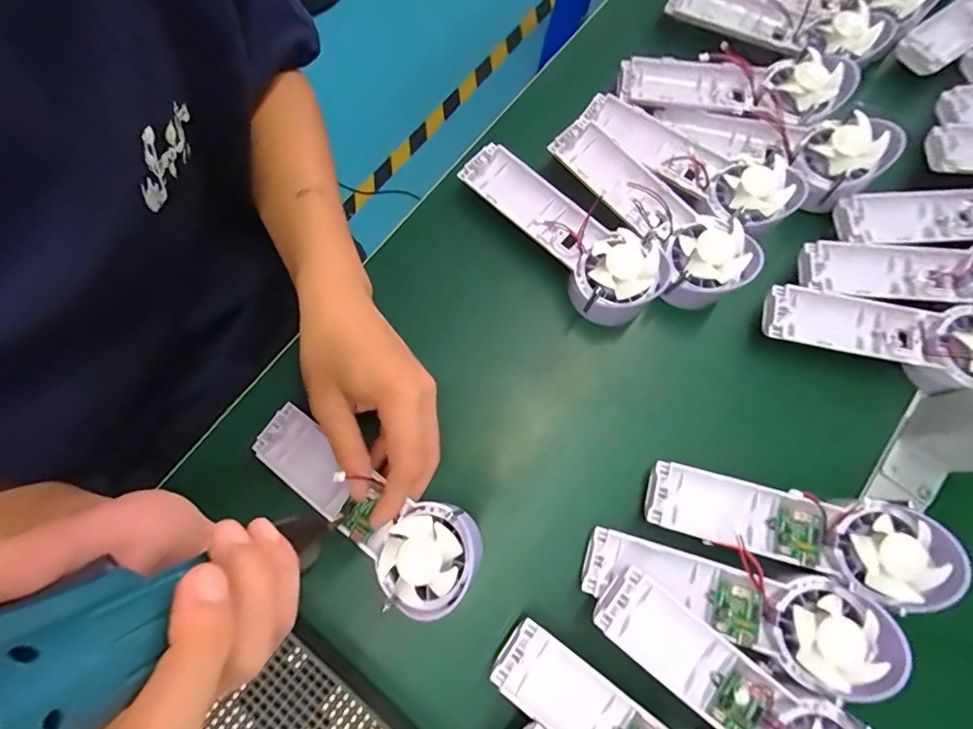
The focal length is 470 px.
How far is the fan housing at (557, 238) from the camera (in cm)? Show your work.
Edges: (489, 143), (641, 311)
True span ≈ 17.0 cm
Span in pixels = √((641 − 489)² + (311 − 143)²) = 227 px
Distance = focal length × true span / span in pixels = 470 × 17.0 / 227 = 35.2 cm
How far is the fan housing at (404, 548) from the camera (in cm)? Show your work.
Edges: (252, 449), (470, 584)
True span ≈ 16.9 cm
Span in pixels = √((470 − 252)² + (584 − 449)²) = 256 px
Distance = focal length × true span / span in pixels = 470 × 16.9 / 256 = 31.0 cm
